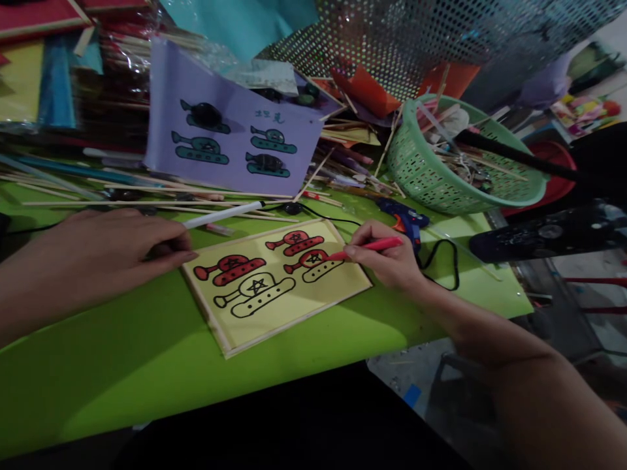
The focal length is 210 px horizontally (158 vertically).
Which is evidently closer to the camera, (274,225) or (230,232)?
(230,232)

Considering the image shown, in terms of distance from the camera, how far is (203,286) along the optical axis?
226mm

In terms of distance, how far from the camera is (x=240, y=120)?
249 mm

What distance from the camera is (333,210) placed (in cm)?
31.7

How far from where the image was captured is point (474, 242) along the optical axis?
14.62 inches

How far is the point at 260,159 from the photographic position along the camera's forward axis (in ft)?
0.87

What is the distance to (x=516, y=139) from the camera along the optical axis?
408 mm

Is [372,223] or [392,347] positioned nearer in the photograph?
[372,223]

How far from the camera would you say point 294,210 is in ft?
0.96

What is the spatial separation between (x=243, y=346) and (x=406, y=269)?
19.7 centimetres

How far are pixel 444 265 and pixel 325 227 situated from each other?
0.23m

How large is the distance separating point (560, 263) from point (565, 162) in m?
2.32

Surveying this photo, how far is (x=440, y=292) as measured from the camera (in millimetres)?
238

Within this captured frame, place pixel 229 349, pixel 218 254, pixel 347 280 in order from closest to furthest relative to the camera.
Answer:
pixel 229 349 → pixel 218 254 → pixel 347 280

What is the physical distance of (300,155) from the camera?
282 mm

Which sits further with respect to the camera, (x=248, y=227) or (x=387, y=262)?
(x=248, y=227)

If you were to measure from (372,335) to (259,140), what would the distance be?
1.156ft

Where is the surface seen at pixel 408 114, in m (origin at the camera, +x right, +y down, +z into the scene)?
(0.141, -0.238, 0.298)

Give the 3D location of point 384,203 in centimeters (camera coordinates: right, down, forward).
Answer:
(11.6, -6.9, 32.9)

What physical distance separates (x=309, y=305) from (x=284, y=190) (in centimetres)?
20.1

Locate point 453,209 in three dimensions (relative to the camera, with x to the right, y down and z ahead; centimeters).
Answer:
(24.6, -6.1, 34.9)

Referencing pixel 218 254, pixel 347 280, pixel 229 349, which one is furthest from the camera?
pixel 347 280

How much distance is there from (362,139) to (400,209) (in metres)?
0.17
